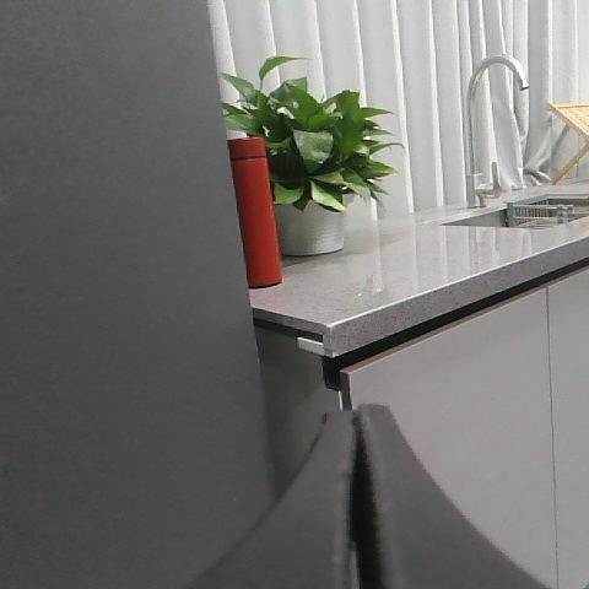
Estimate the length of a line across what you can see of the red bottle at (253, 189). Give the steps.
True size ≈ 22.6 cm
Endpoints: (246, 137), (266, 286)
Size in pixels = √((266 - 246)² + (286 - 137)²) = 150 px
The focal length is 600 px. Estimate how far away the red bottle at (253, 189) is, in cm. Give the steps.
Distance from the camera = focal length · true size / size in pixels = 600 · 22.6 / 150 = 90.4 cm
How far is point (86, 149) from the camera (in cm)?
53.7
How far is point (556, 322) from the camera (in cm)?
106.0
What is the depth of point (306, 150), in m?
1.03
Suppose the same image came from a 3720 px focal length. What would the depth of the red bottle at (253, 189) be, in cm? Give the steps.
Distance from the camera = focal length · true size / size in pixels = 3720 · 22.6 / 150 = 560.5 cm
